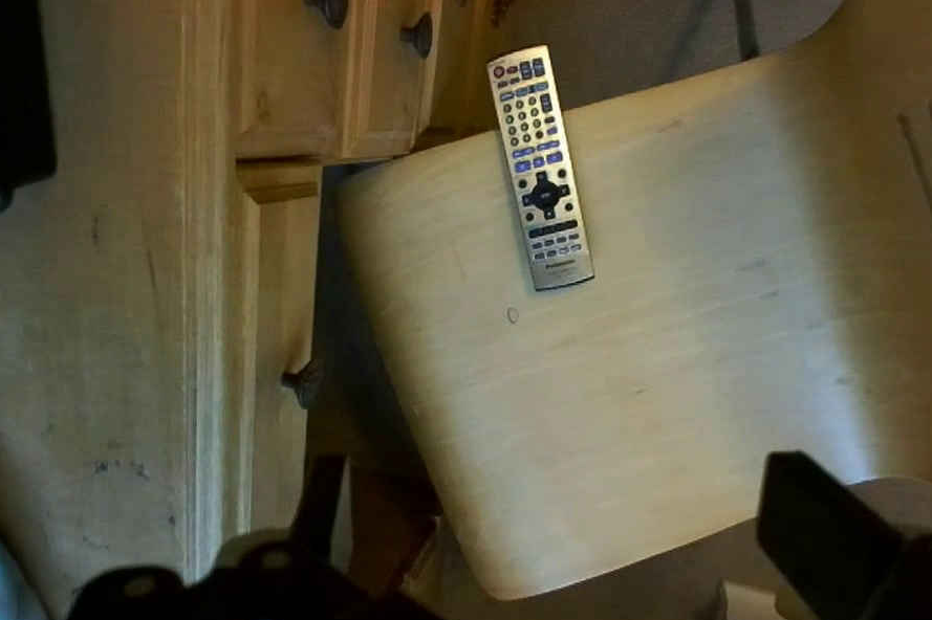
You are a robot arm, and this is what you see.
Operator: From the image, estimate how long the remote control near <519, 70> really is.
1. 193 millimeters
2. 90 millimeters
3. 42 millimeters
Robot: 1.
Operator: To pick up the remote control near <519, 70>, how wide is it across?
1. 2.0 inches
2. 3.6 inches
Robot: 1.
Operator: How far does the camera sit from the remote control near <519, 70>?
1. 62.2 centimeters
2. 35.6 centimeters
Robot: 1.
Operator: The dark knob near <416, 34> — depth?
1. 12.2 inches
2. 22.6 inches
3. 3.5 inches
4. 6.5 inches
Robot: 2.
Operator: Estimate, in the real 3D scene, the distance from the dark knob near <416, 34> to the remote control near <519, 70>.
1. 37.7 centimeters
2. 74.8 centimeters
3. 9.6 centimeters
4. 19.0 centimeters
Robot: 3.
